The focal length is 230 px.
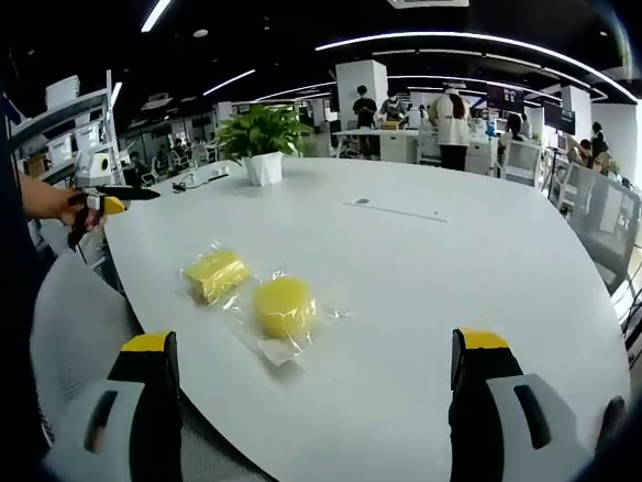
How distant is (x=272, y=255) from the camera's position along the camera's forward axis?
0.44 meters

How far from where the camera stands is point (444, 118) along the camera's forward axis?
2.03 meters

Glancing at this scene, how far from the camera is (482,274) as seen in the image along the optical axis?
32.5 centimetres

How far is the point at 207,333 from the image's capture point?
279 millimetres

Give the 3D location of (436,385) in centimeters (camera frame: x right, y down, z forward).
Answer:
(12.4, 15.5, 18.9)

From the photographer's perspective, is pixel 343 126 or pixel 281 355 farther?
pixel 343 126

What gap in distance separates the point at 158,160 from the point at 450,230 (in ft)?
21.86

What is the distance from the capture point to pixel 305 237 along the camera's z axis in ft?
1.62

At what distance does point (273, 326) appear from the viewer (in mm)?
270

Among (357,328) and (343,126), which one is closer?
(357,328)

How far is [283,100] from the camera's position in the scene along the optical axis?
5620 mm

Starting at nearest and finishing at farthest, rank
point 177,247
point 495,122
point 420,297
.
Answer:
1. point 420,297
2. point 177,247
3. point 495,122

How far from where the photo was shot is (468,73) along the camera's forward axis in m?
4.13

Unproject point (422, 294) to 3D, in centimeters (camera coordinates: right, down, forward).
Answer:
(15.0, 7.9, 31.3)

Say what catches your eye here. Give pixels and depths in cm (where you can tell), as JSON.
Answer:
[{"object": "square block", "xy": [216, 274], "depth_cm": 33.5}, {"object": "round block", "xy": [284, 305], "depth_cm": 27.3}, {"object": "white table", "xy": [456, 259], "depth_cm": 37.3}, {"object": "grey mesh chair", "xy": [78, 337]}, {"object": "potted plant", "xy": [261, 138], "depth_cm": 76.1}]

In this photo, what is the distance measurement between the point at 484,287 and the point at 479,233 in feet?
0.62

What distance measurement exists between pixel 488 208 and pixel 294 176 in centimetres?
76.7

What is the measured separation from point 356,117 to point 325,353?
6.10m
